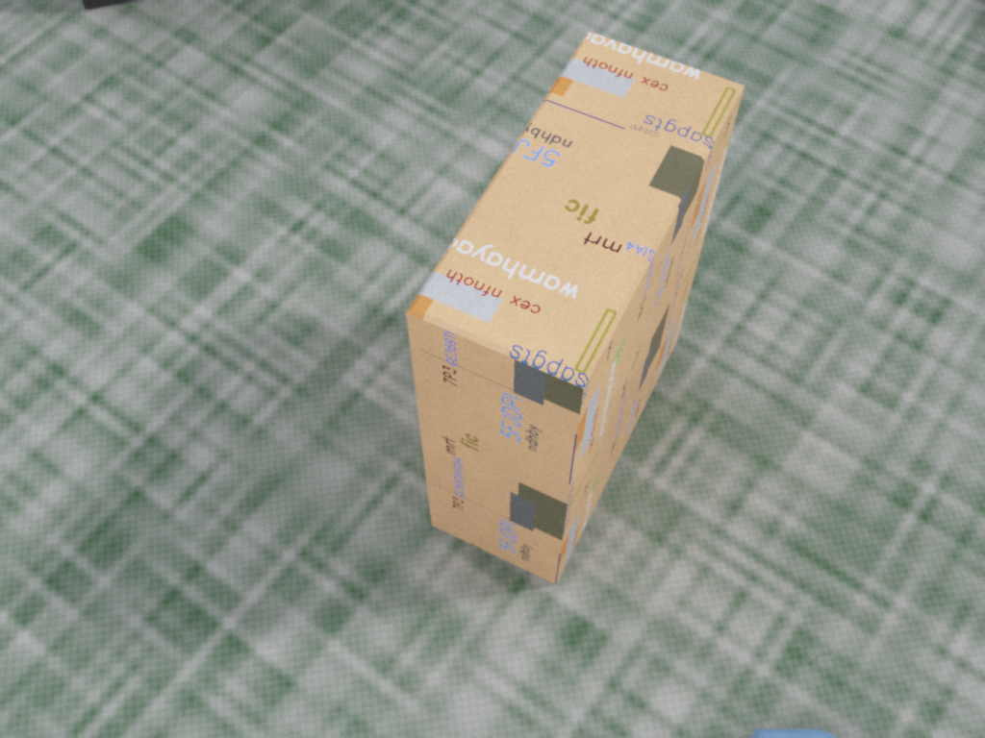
Input: Depth of the box located at 566,299 from the viewer, in cm? Digits only.
Output: 18.1
Input: Can you tell how far the spot at 578,307 is from the camera, in cm? Digits only.
Output: 18.0
Input: Which would the camera see as farther away: the spot at 552,185 or the spot at 286,447?
Output: spot at 286,447
Input: Farther one, the spot at 694,251 or the spot at 614,276?
Output: spot at 694,251
Input: camera to the spot at 54,598 distance pls
I need it in cm. Digits only.
Output: 24.8
